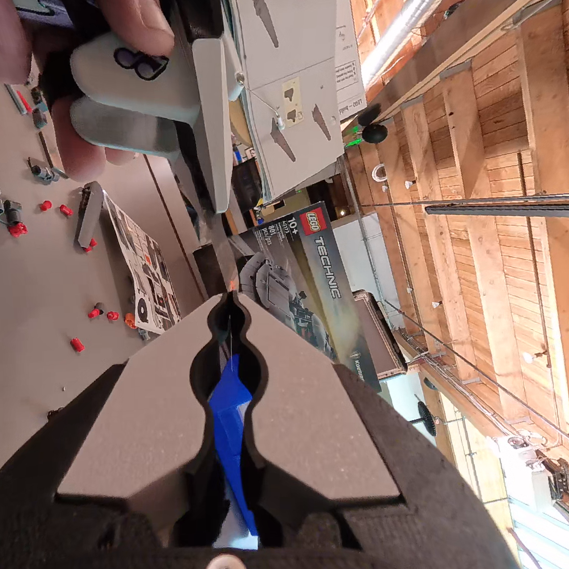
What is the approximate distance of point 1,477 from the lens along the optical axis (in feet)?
0.180

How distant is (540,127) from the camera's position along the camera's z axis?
3491 millimetres

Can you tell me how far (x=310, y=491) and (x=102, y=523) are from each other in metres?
0.036

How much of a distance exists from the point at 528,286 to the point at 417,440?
530.8 cm

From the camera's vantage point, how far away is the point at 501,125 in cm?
435.6

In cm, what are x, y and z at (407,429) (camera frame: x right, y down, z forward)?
(2.6, 3.2, 7.9)

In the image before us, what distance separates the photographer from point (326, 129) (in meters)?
0.602

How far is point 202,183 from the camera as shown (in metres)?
0.174

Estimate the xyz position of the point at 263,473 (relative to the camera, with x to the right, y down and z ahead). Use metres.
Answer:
(-0.004, 0.037, 0.066)

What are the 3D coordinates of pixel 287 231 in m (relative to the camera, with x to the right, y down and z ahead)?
(-0.002, -0.093, 0.694)

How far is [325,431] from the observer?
0.075 metres

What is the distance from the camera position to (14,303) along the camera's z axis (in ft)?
0.636

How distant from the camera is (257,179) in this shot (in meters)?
3.715

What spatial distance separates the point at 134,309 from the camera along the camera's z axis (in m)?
0.322

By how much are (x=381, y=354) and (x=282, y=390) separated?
0.944 meters

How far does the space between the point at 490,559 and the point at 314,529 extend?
0.027 metres
